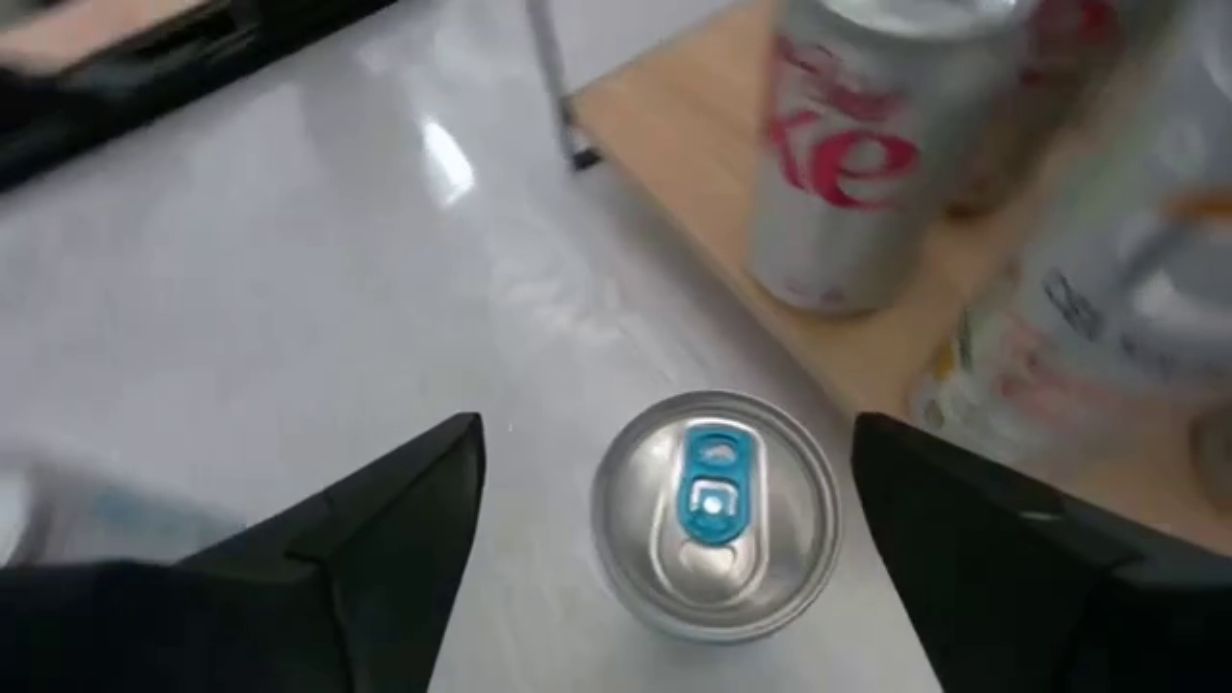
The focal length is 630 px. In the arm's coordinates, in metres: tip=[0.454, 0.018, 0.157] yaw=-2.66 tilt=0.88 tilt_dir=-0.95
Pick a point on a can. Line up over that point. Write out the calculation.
Can: pixel (892, 68)
Spot straight below the gripper: (702, 586)
Offset right in the picture ≈ 0.055 m
Offset up in the picture ≈ 0.091 m
Picture right, in the arm's axes = (cos(yaw), sin(yaw)) = (cos(-2.66), sin(-2.66)) = (-0.886, -0.463)
Picture up, in the arm's axes = (-sin(yaw), cos(yaw)) = (0.463, -0.886)
Move = offset right × picture right + offset up × picture up = 0.055 × (-0.886, -0.463) + 0.091 × (0.463, -0.886) = (-0.007, -0.106) m
New position = tip + move = (0.454, 0.018) + (-0.007, -0.106) = (0.447, -0.088) m
Distance to move = √((-0.007)² + (-0.106)²) = 0.106 m
Lined up to begin with (within 0.02 m)? 0.106 ≥ 0.02, so no
